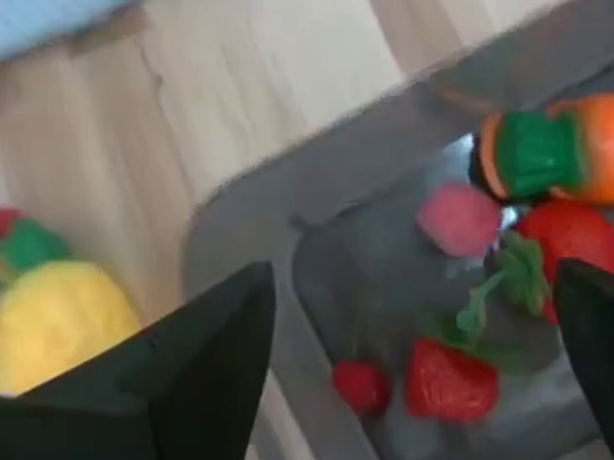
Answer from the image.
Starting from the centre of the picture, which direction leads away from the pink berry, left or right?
left

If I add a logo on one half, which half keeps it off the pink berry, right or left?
left

